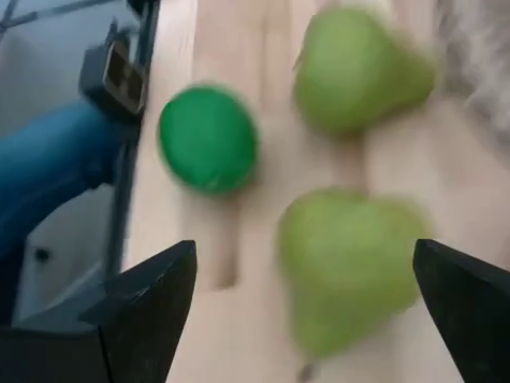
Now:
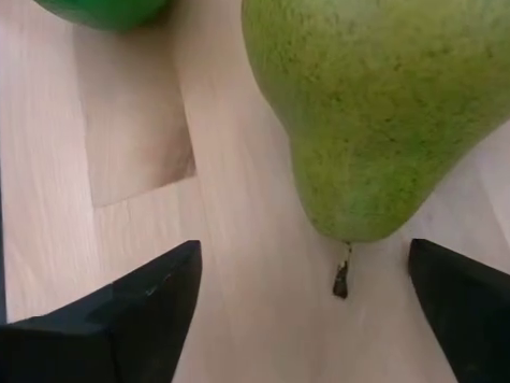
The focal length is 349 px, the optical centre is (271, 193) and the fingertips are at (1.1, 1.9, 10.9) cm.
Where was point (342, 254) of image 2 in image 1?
[311, 359]
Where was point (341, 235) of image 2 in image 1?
[312, 350]
